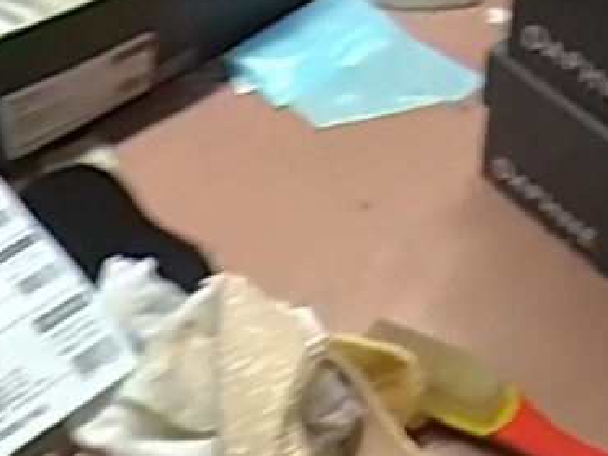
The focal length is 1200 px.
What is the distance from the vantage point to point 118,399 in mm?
561

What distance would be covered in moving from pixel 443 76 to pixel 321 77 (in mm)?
76

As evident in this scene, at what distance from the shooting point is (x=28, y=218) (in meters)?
0.620

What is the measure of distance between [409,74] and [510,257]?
0.510 ft

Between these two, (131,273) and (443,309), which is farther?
(443,309)

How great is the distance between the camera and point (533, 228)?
25.27 inches

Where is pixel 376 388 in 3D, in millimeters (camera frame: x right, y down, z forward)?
(34, 75, 566)

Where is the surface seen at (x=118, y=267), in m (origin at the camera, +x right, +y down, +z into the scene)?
(-0.092, 0.019, 0.591)

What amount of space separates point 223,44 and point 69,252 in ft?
0.658

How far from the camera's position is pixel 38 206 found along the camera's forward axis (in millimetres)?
627

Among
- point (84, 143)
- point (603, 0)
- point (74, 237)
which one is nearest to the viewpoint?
point (603, 0)

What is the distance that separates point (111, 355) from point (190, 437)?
0.055m

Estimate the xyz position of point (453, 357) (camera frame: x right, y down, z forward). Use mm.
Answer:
(73, 63, 587)

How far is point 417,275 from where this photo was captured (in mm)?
663

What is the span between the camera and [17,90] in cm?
65.7

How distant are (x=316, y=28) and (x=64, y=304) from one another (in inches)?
10.91

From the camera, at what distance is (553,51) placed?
0.581 metres

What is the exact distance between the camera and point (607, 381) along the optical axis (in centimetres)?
61.4

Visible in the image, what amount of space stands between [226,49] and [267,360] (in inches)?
10.94

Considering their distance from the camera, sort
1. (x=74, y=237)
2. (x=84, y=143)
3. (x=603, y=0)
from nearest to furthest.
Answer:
(x=603, y=0)
(x=74, y=237)
(x=84, y=143)

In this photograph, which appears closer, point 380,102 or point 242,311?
point 242,311

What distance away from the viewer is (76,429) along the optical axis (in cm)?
56.7

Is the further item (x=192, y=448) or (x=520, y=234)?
(x=520, y=234)
